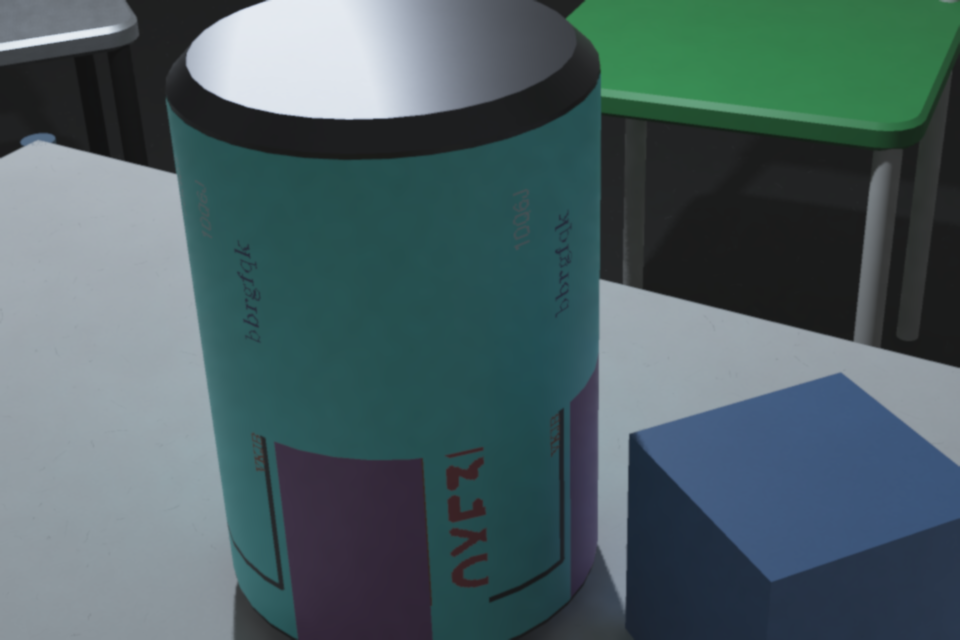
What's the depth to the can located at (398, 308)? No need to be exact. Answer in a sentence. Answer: The range from the camera to the can located at (398, 308) is 244 mm.
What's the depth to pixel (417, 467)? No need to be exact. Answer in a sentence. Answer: The range from the camera to pixel (417, 467) is 260 mm.
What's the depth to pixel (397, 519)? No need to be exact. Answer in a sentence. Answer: The range from the camera to pixel (397, 519) is 265 mm.
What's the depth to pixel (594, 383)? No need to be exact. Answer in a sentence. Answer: The range from the camera to pixel (594, 383) is 283 mm.
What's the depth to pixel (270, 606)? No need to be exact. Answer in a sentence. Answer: The range from the camera to pixel (270, 606) is 289 mm.
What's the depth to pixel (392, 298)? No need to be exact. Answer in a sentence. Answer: The range from the camera to pixel (392, 298) is 243 mm.
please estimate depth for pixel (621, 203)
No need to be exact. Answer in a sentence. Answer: From the viewpoint of this photo, pixel (621, 203) is 2406 mm away.
